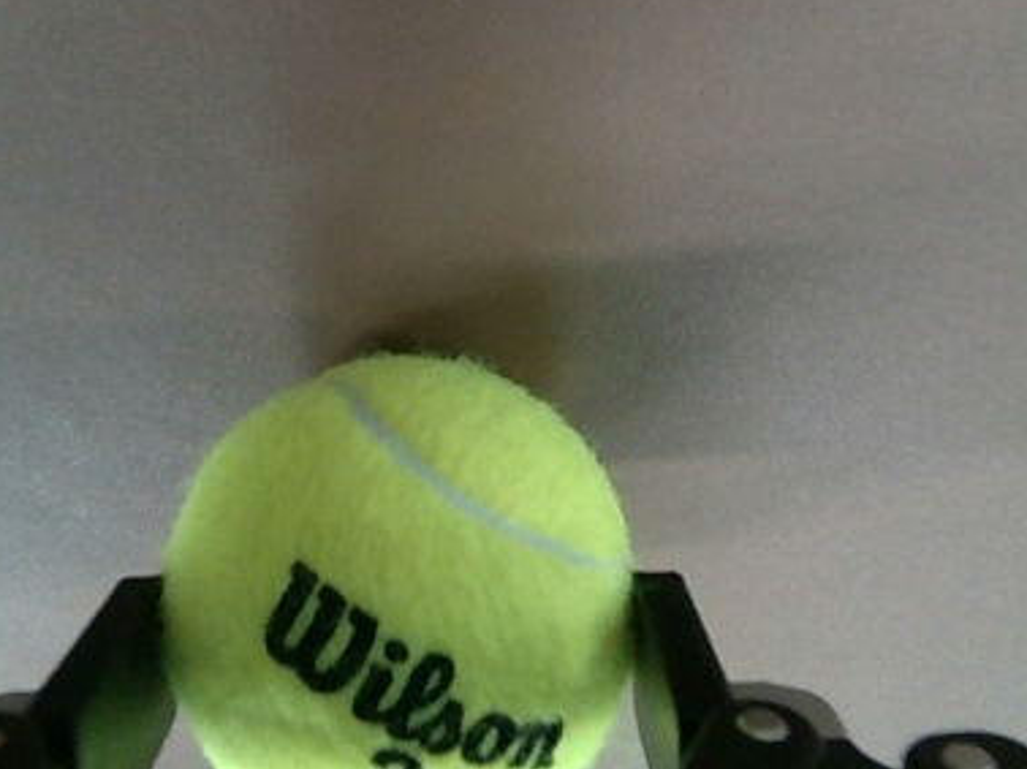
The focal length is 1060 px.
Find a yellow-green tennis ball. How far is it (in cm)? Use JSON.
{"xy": [400, 566], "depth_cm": 12.7}
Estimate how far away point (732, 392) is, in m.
0.17
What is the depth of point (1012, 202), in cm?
14.5
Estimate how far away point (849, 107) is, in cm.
13.7
